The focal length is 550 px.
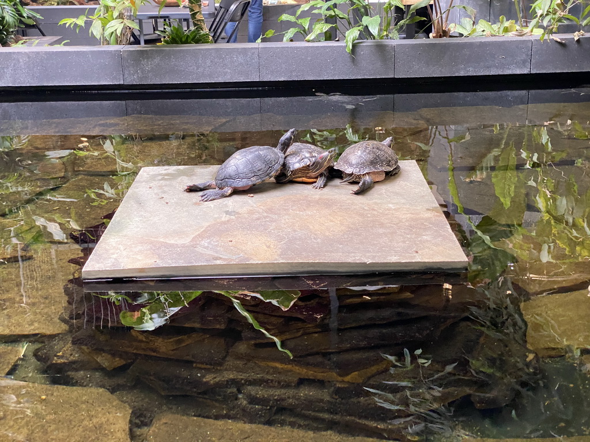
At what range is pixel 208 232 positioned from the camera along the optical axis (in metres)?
3.22

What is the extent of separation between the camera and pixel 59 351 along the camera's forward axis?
244 centimetres

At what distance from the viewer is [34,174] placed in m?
4.49

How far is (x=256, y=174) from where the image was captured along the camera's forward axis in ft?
11.9

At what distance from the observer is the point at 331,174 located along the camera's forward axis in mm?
4031

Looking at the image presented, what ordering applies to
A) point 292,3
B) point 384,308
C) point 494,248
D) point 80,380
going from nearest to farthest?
point 80,380
point 384,308
point 494,248
point 292,3

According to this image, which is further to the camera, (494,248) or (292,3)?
(292,3)

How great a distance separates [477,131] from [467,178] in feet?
4.55

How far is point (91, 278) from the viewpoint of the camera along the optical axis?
2938 mm

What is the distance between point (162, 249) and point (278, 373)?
44.6 inches

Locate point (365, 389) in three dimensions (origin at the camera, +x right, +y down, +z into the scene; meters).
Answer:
(0.28, 0.67, 2.17)

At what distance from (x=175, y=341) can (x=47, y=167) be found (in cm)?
286

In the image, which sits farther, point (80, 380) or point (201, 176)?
point (201, 176)

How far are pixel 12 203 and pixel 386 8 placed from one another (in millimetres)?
5171

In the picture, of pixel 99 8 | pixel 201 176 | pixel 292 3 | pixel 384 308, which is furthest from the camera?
pixel 292 3

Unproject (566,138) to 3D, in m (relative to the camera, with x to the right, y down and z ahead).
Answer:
(2.49, -0.76, 5.05)

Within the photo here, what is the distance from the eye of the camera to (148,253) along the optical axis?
302cm

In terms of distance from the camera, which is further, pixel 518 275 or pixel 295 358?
pixel 518 275

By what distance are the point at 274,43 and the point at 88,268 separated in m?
5.08

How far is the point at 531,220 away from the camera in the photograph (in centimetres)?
353

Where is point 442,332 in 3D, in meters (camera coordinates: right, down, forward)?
(0.67, 0.51, 2.50)

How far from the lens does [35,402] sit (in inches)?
84.5

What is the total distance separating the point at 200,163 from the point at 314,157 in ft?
4.28
